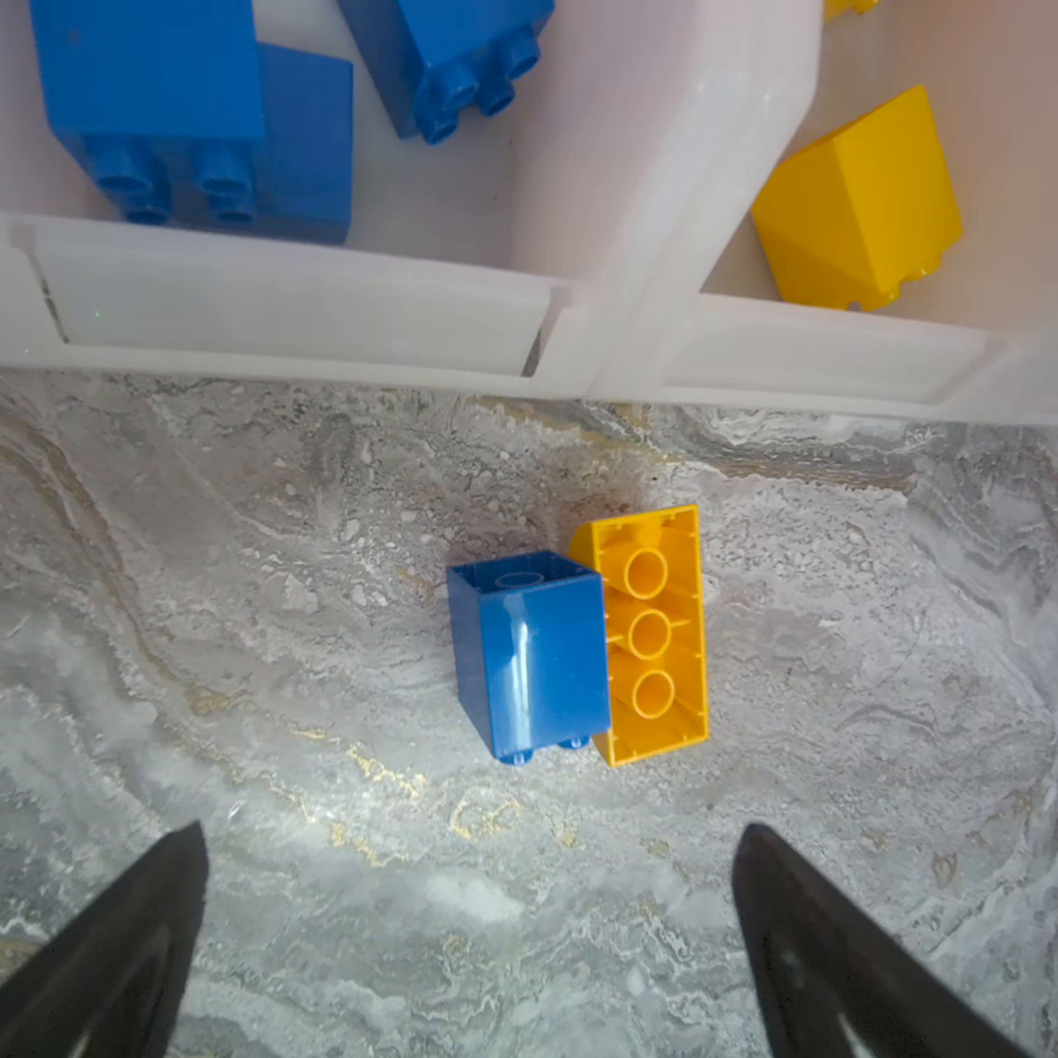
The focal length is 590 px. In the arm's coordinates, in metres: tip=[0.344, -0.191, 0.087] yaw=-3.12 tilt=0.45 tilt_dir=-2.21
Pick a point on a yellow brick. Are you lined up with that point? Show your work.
Yellow brick: pixel (651, 637)
Where the gripper would land: (393, 682)
Error right in the image: about 0.068 m
Error up in the image: about 0.013 m
Image right, in the arm's axes = (cos(yaw), sin(yaw)) = (cos(-3.12), sin(-3.12)) = (-1.000, -0.022)
Image up, in the arm's axes = (-sin(yaw), cos(yaw)) = (0.022, -1.000)
Move = error right * image right + error up * image up = 0.068 * (-1.000, -0.022) + 0.013 * (0.022, -1.000) = (-0.068, -0.014) m
Target = tip + move = (0.344, -0.191) + (-0.068, -0.014) = (0.276, -0.205) m
Length of the move = sqrt((-0.068)^2 + (-0.014)^2) = 0.069 m
Lined up (within 0.02 m)? 0.069 >= 0.02, so no
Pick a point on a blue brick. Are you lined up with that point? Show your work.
Blue brick: pixel (532, 655)
Where the gripper would land: (393, 682)
Error right in the image: about 0.027 m
Error up in the image: about 0.015 m
Image right, in the arm's axes = (cos(yaw), sin(yaw)) = (cos(-3.12), sin(-3.12)) = (-1.000, -0.022)
Image up, in the arm's axes = (-sin(yaw), cos(yaw)) = (0.022, -1.000)
Move = error right * image right + error up * image up = 0.027 * (-1.000, -0.022) + 0.015 * (0.022, -1.000) = (-0.027, -0.016) m
Target = tip + move = (0.344, -0.191) + (-0.027, -0.016) = (0.317, -0.207) m
Length of the move = sqrt((-0.027)^2 + (-0.016)^2) = 0.031 m
Lined up (within 0.02 m)? 0.031 >= 0.02, so no
